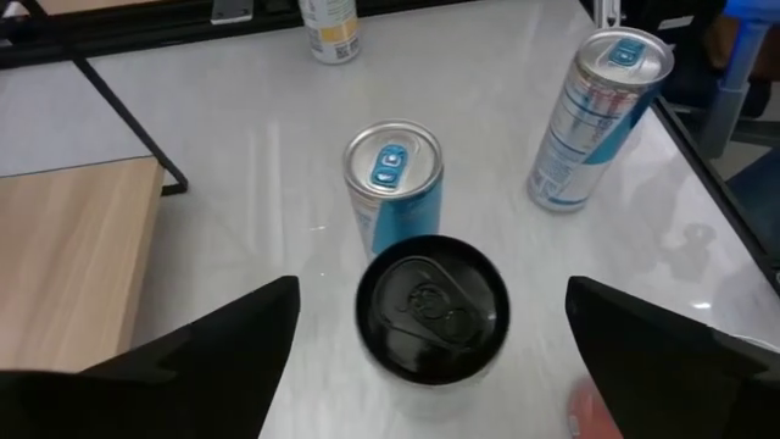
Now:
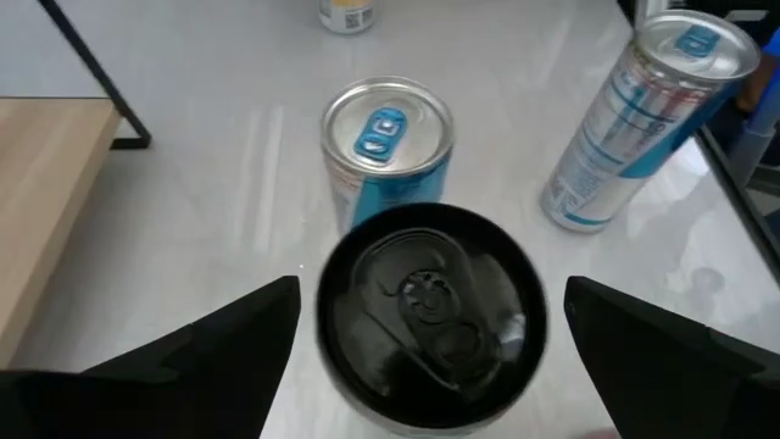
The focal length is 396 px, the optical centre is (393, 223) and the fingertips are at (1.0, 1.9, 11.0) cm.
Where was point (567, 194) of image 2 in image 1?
[547, 182]
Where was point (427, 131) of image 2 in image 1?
[423, 158]
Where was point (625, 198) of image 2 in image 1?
[595, 179]
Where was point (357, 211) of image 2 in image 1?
[377, 225]
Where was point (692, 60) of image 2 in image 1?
[623, 69]
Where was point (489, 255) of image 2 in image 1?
[466, 264]
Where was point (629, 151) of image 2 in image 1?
[588, 144]
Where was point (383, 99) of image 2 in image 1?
[386, 137]
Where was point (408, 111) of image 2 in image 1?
[407, 145]
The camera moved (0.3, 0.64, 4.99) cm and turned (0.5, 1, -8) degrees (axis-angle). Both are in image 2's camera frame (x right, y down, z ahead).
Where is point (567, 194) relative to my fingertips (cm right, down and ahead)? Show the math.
Same point in image 1: (547, 182)
Lens distortion: small
With the camera's turn undone = (547, 182) rotated by (-0.5, -1, 8) degrees = (543, 207)
Shift in x = 543 − 567 = -24 px
Pixels from centre = 543 − 393 = 150 px
Depth = (focal length × move right − pixels from centre × move ahead) / shift = (396 × 0.3 − 150 × 4.99) / (-24) = (118.8 − 748.5) / (-24) = -629.7 / (-24) = 26.2 cm
Right of the camera = (x − centre x) × depth / focal length = (567 − 393) × 26.2 / 396 = 11.5 cm
Down from the camera = (y − centre y) × depth / focal length = (194 − 223) × 26.2 / 396 = -1.9 cm
From the fingertips = (right, down, depth) − fingertips = (11.5, -1.9, 26.2) − (1.0, 1.9, 11.0) = (10.5, -3.8, 15.2) cm
Would closing now pinch that exact spot? no
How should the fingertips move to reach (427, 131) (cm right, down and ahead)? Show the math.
Same point in image 1: (423, 158)
Lens distortion: small
With the camera's turn undone = (423, 158) rotated by (-0.5, -1, 8) degrees = (425, 166)
Shift in y = 166 − 131 = 35 px
Pixels from centre = 166 − 223 = -57 px
Depth = (focal length × move down − pixels from centre × move ahead) / shift = (396 × 0.64 − (-57) × 4.99) / 35 = (253.44 − (-284.43)) / 35 = 537.87 / 35 = 15.4 cm
Right of the camera = (x − centre x) × depth / focal length = (427 − 393) × 15.4 / 396 = 1.3 cm
Down from the camera = (y − centre y) × depth / focal length = (131 − 223) × 15.4 / 396 = -3.6 cm
From the fingertips = (right, down, depth) − fingertips = (1.3, -3.6, 15.4) − (1.0, 1.9, 11.0) = (0.3, -5.5, 4.4) cm
Would closing now pinch that exact spot? no
